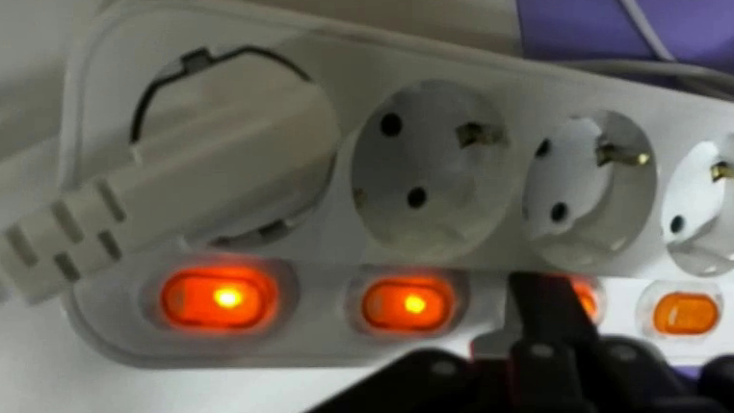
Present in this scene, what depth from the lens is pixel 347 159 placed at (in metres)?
0.142

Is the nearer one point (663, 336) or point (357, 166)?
point (357, 166)

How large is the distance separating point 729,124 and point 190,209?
0.426 feet

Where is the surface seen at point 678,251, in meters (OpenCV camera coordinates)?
(0.082, 0.012, 0.180)

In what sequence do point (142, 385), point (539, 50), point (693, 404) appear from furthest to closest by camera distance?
point (539, 50), point (142, 385), point (693, 404)

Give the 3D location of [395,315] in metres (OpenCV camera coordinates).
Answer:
(0.006, 0.025, 0.158)

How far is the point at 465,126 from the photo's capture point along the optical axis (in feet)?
0.518

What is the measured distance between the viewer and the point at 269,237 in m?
0.143

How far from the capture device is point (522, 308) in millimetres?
147

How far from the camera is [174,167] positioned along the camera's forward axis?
12.3 centimetres

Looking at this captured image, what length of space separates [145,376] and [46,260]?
0.067 meters

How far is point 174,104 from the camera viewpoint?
5.27 inches

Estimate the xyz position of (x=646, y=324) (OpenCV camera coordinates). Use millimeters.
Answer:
(73, 31, 179)

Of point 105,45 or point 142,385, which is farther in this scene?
point 142,385

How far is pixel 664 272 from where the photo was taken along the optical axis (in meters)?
0.173

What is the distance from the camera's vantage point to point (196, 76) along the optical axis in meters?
0.134

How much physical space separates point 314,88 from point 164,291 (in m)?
0.050

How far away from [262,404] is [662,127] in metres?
0.124

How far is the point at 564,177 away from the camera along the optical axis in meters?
0.171

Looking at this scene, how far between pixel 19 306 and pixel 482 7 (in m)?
0.136

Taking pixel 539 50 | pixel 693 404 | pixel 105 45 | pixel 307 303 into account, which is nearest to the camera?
pixel 693 404

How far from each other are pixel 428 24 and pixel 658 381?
11.1cm
